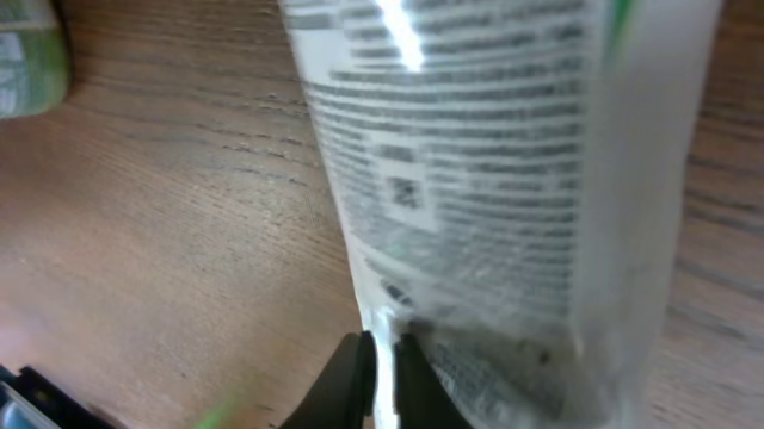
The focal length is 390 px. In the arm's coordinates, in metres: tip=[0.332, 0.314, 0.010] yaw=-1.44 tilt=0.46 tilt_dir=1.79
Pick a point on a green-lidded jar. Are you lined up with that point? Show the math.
Green-lidded jar: at (36, 69)
Spot straight below the gripper: (393, 330)
Offset right in the picture ≈ -0.126 m
Offset up in the picture ≈ 0.059 m
Picture right, in the arm's axes = (cos(yaw), sin(yaw)) = (cos(-1.44), sin(-1.44)) = (0.130, -0.991)
Picture up, in the arm's axes = (-sin(yaw), cos(yaw)) = (0.991, 0.130)
Move = offset right × picture right + offset up × picture up = -0.126 × (0.130, -0.991) + 0.059 × (0.991, 0.130) = (0.042, 0.133) m
New position = tip + move = (0.332, 0.314) + (0.042, 0.133) = (0.374, 0.447) m
Length of the move = √(0.042² + 0.133²) = 0.139 m
Lined up (within 0.02 m)? 0.139 ≥ 0.02, so no
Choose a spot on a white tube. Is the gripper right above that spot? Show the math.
White tube: at (505, 109)
Spot straight below the gripper: (393, 330)
Offset right in the picture ≈ 0.021 m
Offset up in the picture ≈ 0.060 m
Picture right, in the arm's axes = (cos(yaw), sin(yaw)) = (cos(-1.44), sin(-1.44)) = (0.130, -0.991)
Picture up, in the arm's axes = (-sin(yaw), cos(yaw)) = (0.991, 0.130)
Move = offset right × picture right + offset up × picture up = 0.021 × (0.130, -0.991) + 0.060 × (0.991, 0.130) = (0.062, -0.013) m
New position = tip + move = (0.332, 0.314) + (0.062, -0.013) = (0.394, 0.301) m
Length of the move = √(0.062² + (-0.013)²) = 0.063 m
Lined up (within 0.02 m)? 0.063 ≥ 0.02, so no
